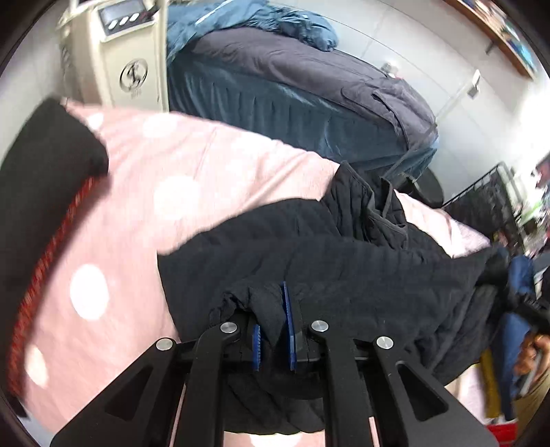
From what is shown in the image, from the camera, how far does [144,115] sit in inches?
13.30

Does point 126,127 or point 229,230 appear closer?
point 229,230

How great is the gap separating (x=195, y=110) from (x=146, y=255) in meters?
1.158

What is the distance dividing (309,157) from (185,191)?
9.24 inches

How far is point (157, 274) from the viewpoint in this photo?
231 millimetres

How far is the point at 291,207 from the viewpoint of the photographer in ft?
0.904

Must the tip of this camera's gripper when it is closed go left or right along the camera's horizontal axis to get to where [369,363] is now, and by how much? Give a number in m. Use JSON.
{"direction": "right", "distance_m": 0.036}

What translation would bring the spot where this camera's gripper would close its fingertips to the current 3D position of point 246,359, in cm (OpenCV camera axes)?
(-1.0, 1.3, -6.4)

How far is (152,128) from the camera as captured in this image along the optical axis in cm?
32.7

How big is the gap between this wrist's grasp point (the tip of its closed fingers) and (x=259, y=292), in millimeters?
32

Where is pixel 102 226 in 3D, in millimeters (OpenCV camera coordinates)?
(-248, -6, 231)

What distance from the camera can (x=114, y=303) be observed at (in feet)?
0.648

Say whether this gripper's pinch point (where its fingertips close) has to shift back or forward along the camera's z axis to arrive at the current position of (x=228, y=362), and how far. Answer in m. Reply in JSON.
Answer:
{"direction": "back", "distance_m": 0.065}

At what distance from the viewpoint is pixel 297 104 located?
0.740 meters

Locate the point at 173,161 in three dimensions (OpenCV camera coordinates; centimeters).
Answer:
(-16.7, -11.3, 30.6)

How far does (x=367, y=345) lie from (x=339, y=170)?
324mm

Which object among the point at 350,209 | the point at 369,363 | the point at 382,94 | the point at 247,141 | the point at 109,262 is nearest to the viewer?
the point at 369,363

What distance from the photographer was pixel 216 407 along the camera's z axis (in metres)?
0.040

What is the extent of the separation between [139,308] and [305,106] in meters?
0.835

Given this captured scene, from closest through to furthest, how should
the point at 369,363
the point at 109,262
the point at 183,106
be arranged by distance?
the point at 369,363 → the point at 109,262 → the point at 183,106

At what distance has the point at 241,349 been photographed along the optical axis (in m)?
0.071

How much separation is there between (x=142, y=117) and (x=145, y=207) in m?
0.237

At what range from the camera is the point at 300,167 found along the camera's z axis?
0.365 metres

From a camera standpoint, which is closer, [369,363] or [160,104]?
[369,363]

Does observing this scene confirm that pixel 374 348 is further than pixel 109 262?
No

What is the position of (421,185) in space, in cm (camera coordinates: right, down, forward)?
(76.1, -23.1, 88.1)

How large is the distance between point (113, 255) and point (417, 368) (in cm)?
31.6
